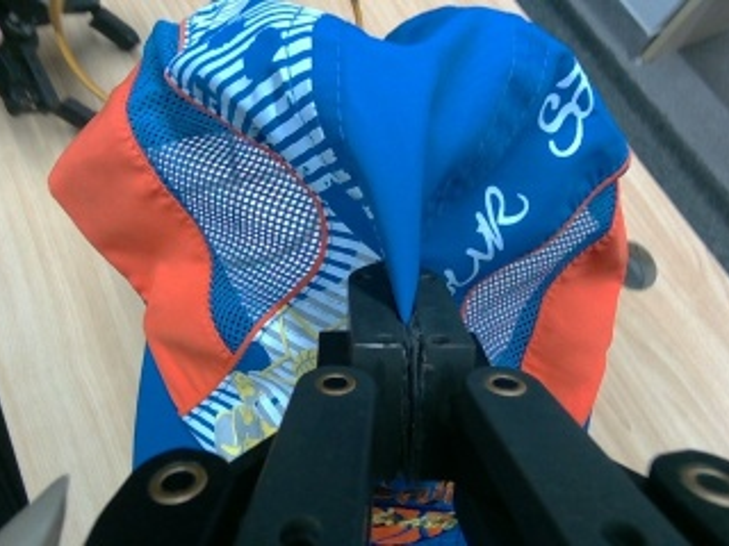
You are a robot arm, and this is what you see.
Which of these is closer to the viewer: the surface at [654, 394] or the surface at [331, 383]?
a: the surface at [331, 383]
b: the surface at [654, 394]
a
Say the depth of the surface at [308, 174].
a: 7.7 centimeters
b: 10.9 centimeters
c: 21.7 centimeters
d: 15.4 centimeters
b
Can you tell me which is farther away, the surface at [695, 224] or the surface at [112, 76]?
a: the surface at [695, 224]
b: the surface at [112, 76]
a
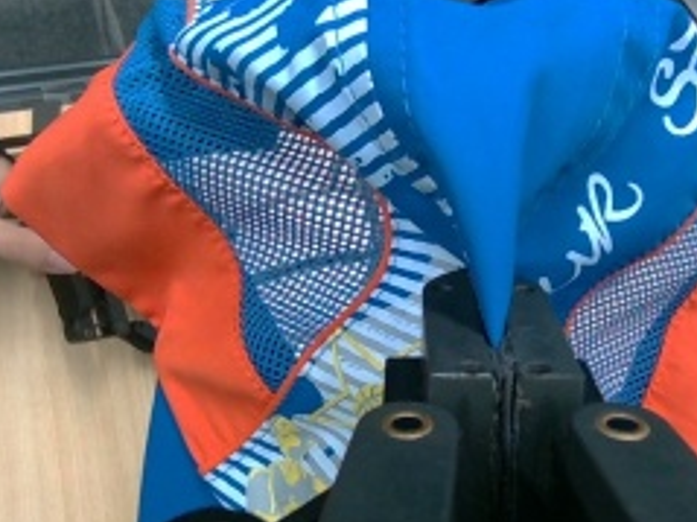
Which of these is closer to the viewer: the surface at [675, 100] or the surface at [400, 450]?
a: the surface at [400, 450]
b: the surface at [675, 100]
a
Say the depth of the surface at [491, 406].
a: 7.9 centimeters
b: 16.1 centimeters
a
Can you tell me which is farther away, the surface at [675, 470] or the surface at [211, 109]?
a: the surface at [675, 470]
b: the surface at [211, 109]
b
